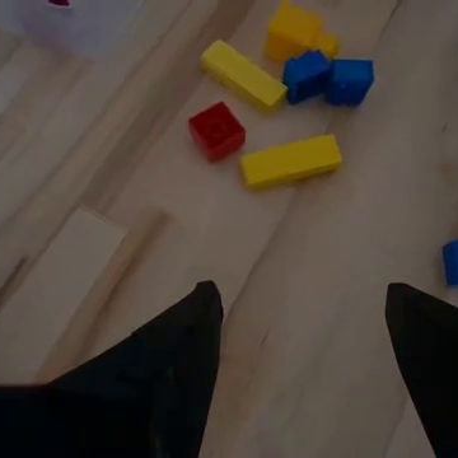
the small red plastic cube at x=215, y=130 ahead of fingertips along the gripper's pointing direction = 22 cm
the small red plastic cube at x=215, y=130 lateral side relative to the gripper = left
